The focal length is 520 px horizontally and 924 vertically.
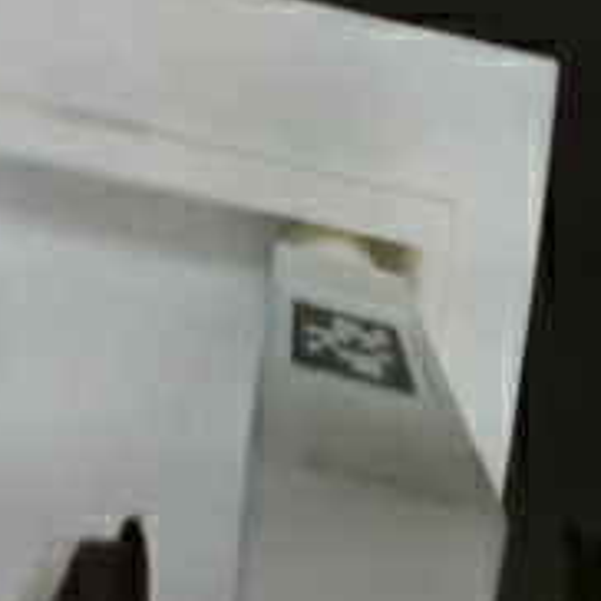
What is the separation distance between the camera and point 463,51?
0.382 ft

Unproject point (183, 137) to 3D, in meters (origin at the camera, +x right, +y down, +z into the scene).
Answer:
(-0.026, -0.021, 0.119)

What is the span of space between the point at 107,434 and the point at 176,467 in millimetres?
21

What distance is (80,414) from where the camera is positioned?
0.16 metres

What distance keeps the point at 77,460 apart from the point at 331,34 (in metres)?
0.10

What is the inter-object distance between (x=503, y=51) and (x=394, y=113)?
0.085ft

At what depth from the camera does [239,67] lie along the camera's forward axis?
0.12 metres

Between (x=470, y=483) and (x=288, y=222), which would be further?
(x=288, y=222)

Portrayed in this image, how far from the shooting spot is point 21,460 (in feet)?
0.52

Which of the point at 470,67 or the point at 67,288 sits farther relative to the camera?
the point at 67,288

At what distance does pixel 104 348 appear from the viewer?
15.3 cm

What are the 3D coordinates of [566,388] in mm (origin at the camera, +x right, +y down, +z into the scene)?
(82, 15, 157)

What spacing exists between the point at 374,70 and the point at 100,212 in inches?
3.13

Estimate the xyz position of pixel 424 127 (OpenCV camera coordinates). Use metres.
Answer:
(0.028, -0.022, 0.119)

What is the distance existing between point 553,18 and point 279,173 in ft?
0.27

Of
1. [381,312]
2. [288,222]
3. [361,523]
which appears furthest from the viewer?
[288,222]

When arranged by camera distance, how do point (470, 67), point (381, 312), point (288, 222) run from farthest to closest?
point (288, 222), point (470, 67), point (381, 312)

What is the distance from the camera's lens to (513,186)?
0.12 metres

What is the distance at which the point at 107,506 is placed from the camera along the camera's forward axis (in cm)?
16.1

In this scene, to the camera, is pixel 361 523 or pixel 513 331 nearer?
pixel 361 523

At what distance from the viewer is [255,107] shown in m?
0.12

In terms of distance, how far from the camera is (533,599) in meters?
0.17

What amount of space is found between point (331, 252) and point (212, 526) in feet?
0.22
